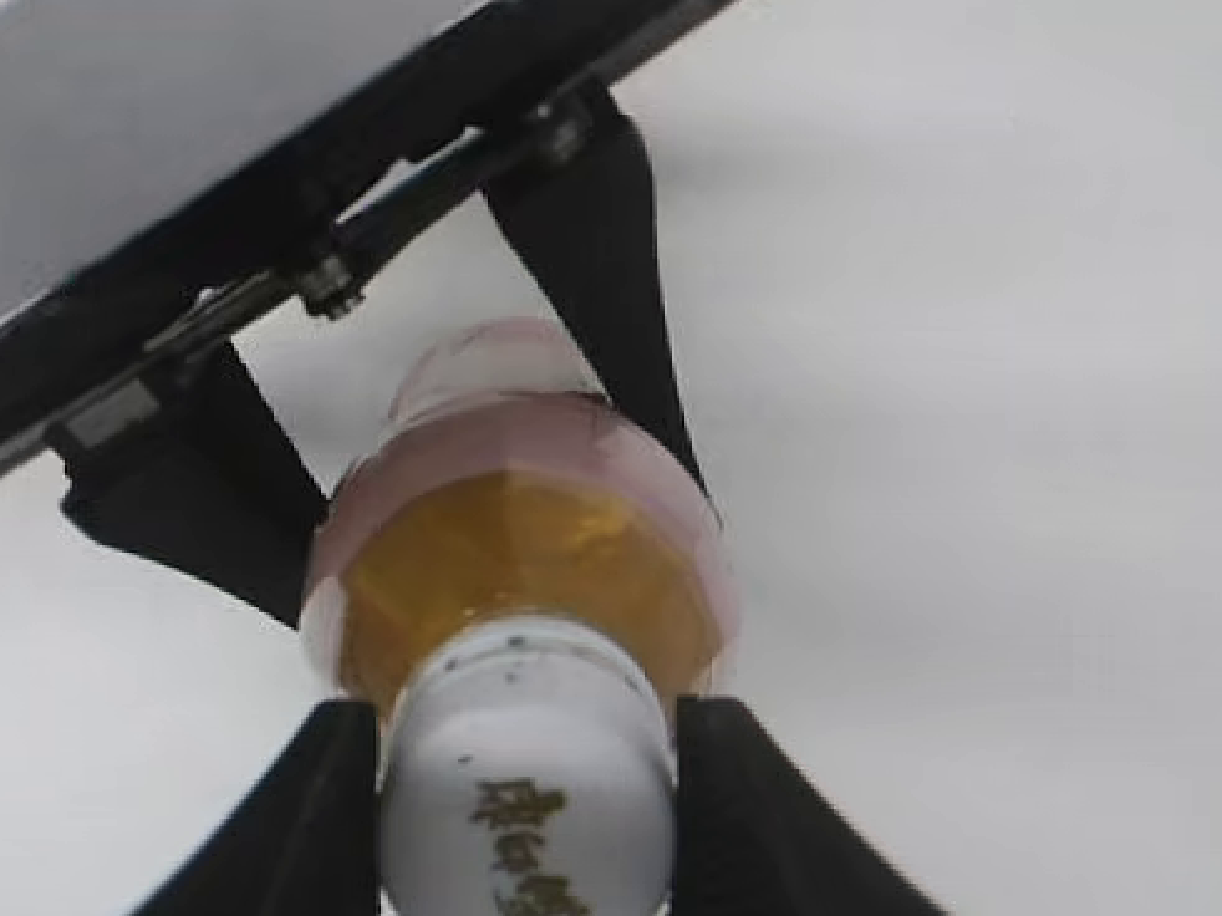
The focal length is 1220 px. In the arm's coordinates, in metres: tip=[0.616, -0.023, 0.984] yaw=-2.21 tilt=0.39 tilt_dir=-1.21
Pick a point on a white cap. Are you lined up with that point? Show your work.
White cap: at (526, 827)
Spot straight below the gripper: (532, 788)
Offset right in the picture ~ -0.003 m
Offset up in the picture ~ 0.001 m
Picture right, in the arm's axes = (cos(yaw), sin(yaw)) = (cos(-2.21), sin(-2.21)) = (-0.597, -0.803)
Picture up, in the arm's axes = (-sin(yaw), cos(yaw)) = (0.803, -0.597)
Move = offset right * picture right + offset up * picture up = -0.003 * (-0.597, -0.803) + 0.001 * (0.803, -0.597) = (0.003, 0.002) m
Target = tip + move = (0.616, -0.023) + (0.003, 0.002) = (0.619, -0.021) m
Distance to move = sqrt(0.003**2 + 0.002**2) = 0.004 m
Lined up (within 0.02 m)? 0.004 < 0.02, so yes
